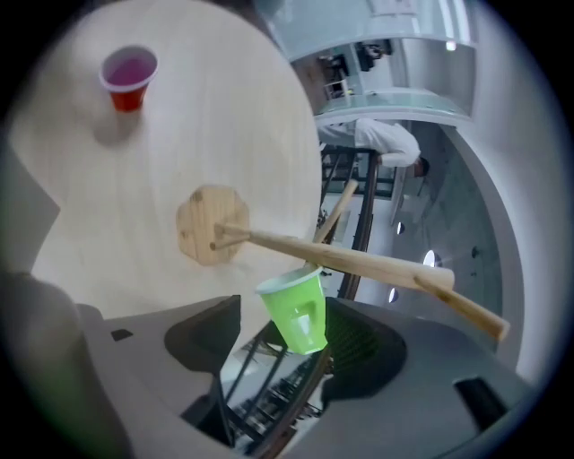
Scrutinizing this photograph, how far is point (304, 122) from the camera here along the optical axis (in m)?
0.42

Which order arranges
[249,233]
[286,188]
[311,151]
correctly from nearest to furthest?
[249,233] < [286,188] < [311,151]

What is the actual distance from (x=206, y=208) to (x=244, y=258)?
15.4 centimetres

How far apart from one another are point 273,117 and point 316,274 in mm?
408

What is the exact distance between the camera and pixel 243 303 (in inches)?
13.51

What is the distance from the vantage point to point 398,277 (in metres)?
0.08

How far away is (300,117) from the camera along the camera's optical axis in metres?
0.40

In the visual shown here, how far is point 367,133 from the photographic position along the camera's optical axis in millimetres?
971

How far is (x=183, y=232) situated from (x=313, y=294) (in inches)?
9.03

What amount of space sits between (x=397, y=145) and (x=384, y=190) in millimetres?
4960

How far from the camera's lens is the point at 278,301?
9.8 cm

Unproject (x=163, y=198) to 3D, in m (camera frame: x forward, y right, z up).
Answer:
(0.169, -0.192, 0.052)

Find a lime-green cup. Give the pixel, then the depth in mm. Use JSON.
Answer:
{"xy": [296, 313], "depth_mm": 98}

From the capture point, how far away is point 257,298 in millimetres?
388

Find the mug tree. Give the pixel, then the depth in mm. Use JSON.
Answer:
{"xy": [359, 261], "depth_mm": 102}

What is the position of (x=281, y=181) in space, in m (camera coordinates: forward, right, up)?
(0.384, -0.012, 0.147)

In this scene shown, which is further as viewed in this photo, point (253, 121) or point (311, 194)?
point (311, 194)

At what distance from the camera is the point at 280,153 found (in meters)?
0.36

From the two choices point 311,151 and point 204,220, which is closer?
point 204,220
